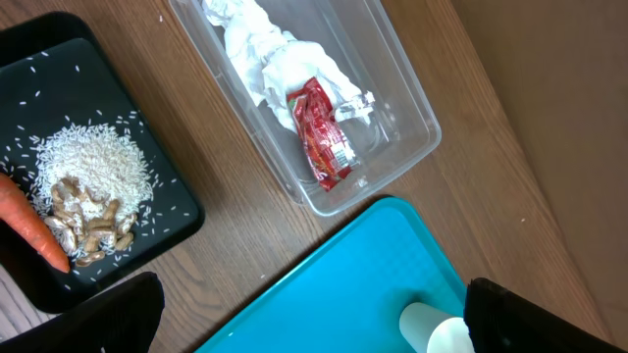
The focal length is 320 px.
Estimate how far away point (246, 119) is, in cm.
41.2
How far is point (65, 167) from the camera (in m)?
0.35
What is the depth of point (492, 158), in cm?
53.0
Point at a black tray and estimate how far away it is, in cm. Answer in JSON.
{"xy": [51, 44], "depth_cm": 34.9}
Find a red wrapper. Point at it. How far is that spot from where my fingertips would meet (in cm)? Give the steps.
Where the fingertips would meet: at (312, 290), depth ≈ 9.5 cm
Red wrapper: at (330, 153), depth ≈ 39.7 cm
Forward = object depth - fingertip depth = 39.7 - 9.5 = 30.2 cm
Right of the fingertips ≈ 1.9 cm
Down from the fingertips ≈ -6.3 cm
Distance = √(forward² + right² + down²) = √(30.2² + 1.9² + (-6.3)²) = 30.9 cm
